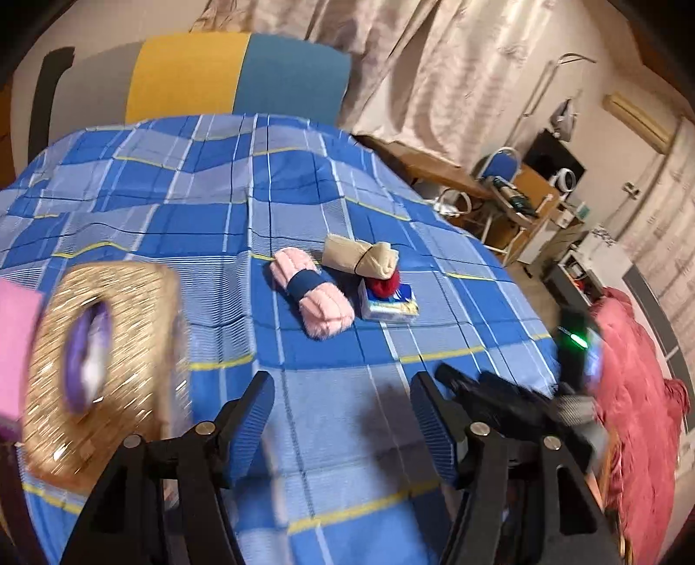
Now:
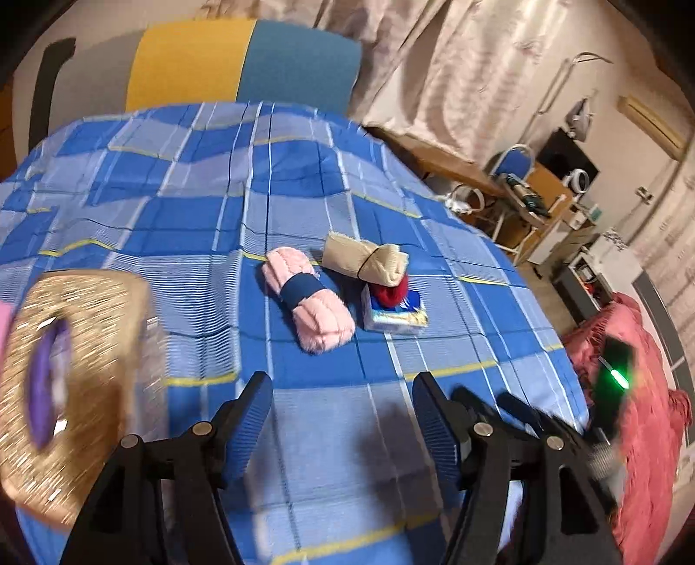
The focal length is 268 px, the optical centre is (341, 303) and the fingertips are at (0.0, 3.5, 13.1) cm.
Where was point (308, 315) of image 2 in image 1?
[313, 304]
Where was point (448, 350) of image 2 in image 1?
[439, 337]
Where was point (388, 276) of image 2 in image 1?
[382, 270]
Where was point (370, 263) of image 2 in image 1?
[365, 259]
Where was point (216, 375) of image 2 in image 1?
[234, 358]
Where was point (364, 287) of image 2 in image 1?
[360, 281]
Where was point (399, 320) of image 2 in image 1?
[393, 310]
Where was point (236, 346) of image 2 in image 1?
[251, 332]
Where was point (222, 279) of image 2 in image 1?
[234, 276]
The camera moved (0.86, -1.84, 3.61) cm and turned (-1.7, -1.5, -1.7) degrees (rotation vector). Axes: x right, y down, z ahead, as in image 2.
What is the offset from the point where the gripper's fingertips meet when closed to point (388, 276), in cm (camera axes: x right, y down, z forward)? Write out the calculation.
Match in image 1: (382, 270)
Lens distortion: small
Without the rotation = (382, 270) rotated by (1.7, 1.5, 1.7) degrees = (390, 263)
Disparity in y = 263 - 276 = -13 px
Pixels from centre = 263 - 303 = -40 px
Depth = (focal length · move down - pixels from centre · move ahead) / disparity = (268 · (-1.84) - (-40) · 3.61) / (-13) = (-493.12 - (-144.4)) / (-13) = -348.72 / (-13) = 26.8 cm
Right of the camera = (x - centre x) · depth / focal length = (388 - 341) · 26.8 / 268 = 4.7 cm
Down from the camera = (y - centre y) · depth / focal length = (276 - 303) · 26.8 / 268 = -2.7 cm
From the fingertips = (right, down, depth) - fingertips = (4.7, -2.7, 26.8) - (0.0, 3.5, 13.1) = (4.7, -6.2, 13.7) cm
Would closing now pinch that exact spot? no
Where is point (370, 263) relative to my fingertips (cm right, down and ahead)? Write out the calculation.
Match in image 1: (365, 259)
Lens distortion: small
Without the rotation = (365, 259) rotated by (1.7, 1.5, 1.7) degrees = (374, 252)
Disparity in y = 252 - 263 = -11 px
Pixels from centre = 252 - 303 = -51 px
Depth = (focal length · move down - pixels from centre · move ahead) / disparity = (268 · (-1.84) - (-51) · 3.61) / (-11) = (-493.12 - (-184.11)) / (-11) = -309.01 / (-11) = 28.1 cm
Right of the camera = (x - centre x) · depth / focal length = (370 - 341) · 28.1 / 268 = 3.0 cm
Down from the camera = (y - centre y) · depth / focal length = (263 - 303) · 28.1 / 268 = -4.2 cm
From the fingertips = (right, down, depth) - fingertips = (3.0, -4.2, 28.1) - (0.0, 3.5, 13.1) = (3.0, -7.7, 15.0) cm
Would closing now pinch that exact spot? no
